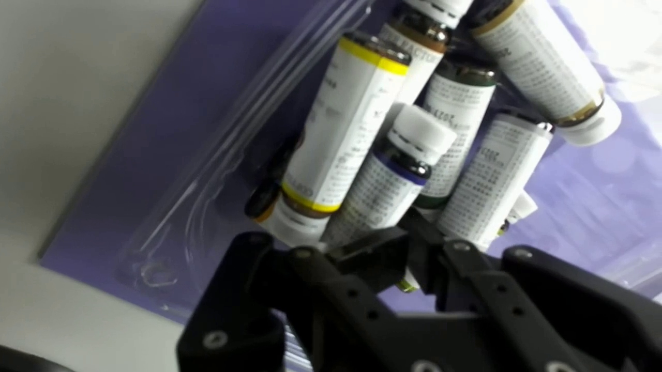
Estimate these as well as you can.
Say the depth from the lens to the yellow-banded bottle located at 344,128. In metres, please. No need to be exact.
The yellow-banded bottle located at 344,128 sits about 0.12 m away.
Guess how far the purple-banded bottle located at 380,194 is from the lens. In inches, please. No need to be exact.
It's about 6 in away.
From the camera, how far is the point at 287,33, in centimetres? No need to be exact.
Roughly 15 cm from the viewpoint.
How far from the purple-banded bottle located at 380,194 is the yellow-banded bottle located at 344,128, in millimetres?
That's roughly 35 mm.
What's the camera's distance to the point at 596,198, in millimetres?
I'd say 201 mm.
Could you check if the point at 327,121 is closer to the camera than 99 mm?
No
